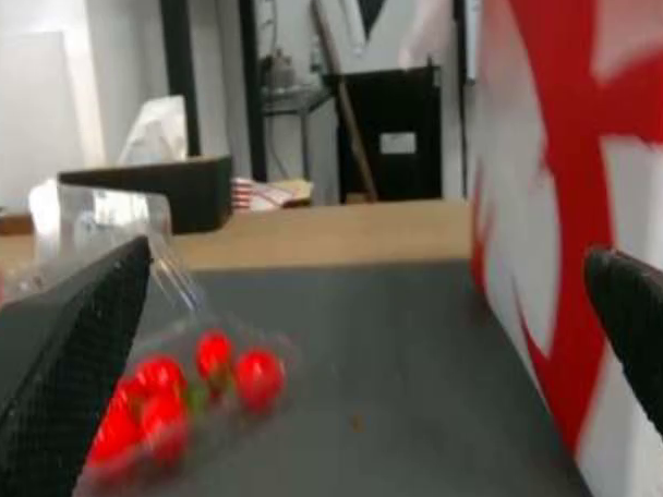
(1) What's the distance to pixel (374, 62) from the camera position? Report lengths in meters.
Solution: It's roughly 2.730 m from the lens.
(2) What's the distance to pixel (437, 366) from the camera position? Report lengths in meters.
Solution: It's roughly 0.378 m from the lens.
(3) What's the distance to pixel (420, 336) from the camera position? Report lengths in meters.
Solution: It's roughly 0.420 m from the lens.
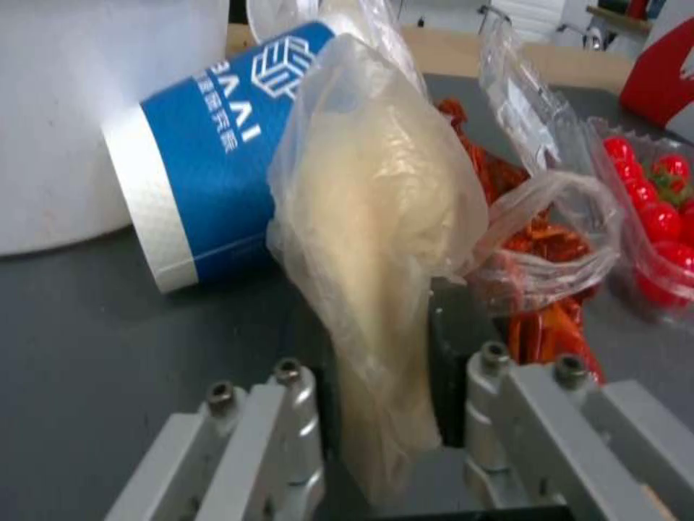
(4) What's the distance to pixel (191, 291) from the camera position? Report lengths in meters.
Solution: It's roughly 0.159 m from the lens.
(5) What's the distance to the paper cup at (210, 167) from the camera position? Report lengths in meters.
Solution: It's roughly 0.131 m from the lens.
(6) What's the distance to the red scraps at (542, 239) from the camera position? Report lengths in meters.
Solution: It's roughly 0.169 m from the lens.
